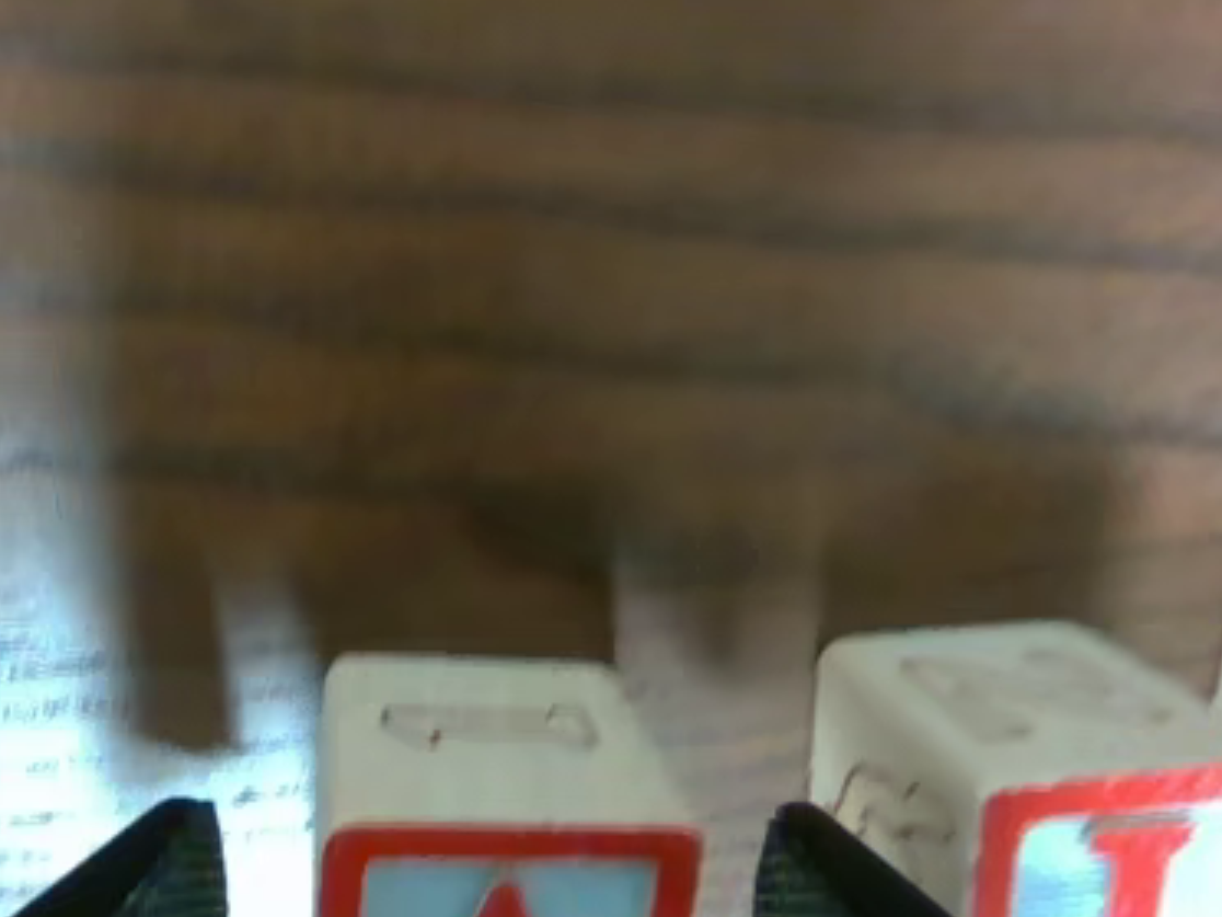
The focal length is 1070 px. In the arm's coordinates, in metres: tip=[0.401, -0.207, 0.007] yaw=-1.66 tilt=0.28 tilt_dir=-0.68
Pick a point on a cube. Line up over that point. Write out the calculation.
Cube: pixel (1046, 780)
Where the gripper would land: (470, 859)
Gap right in the image ≈ 0.043 m
Gap up in the image ≈ 0.012 m
Image right, in the arm's axes = (cos(yaw), sin(yaw)) = (cos(-1.66), sin(-1.66)) = (-0.089, -0.996)
Image up, in the arm's axes = (-sin(yaw), cos(yaw)) = (0.996, -0.089)
Move = gap right × image right + gap up × image up = 0.043 × (-0.089, -0.996) + 0.012 × (0.996, -0.089) = (0.008, -0.044) m
Goal = tip + move = (0.401, -0.207) + (0.008, -0.044) = (0.409, -0.251) m
Length of the move = √(0.008² + (-0.044)²) = 0.045 m
Already lined up (within 0.02 m)? 0.045 ≥ 0.02, so no
